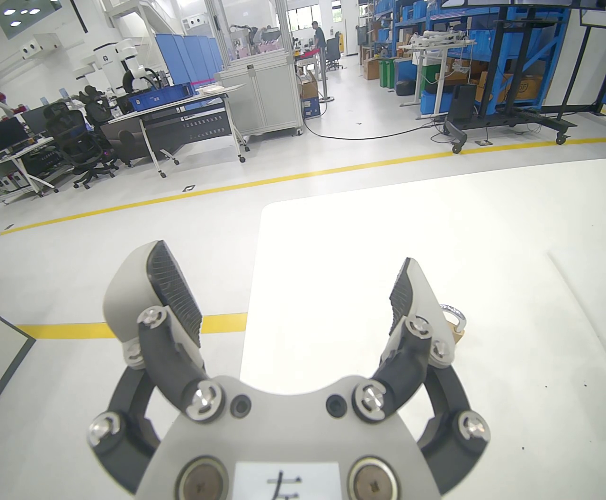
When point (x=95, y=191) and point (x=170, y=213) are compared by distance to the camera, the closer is point (x=170, y=213).
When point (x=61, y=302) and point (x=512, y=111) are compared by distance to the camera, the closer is point (x=61, y=302).
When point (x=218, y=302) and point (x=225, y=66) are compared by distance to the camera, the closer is point (x=218, y=302).
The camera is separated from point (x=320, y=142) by 2.64 metres.
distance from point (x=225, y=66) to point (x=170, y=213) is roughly 1.96 metres
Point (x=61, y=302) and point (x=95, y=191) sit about 2.10 metres from each other.
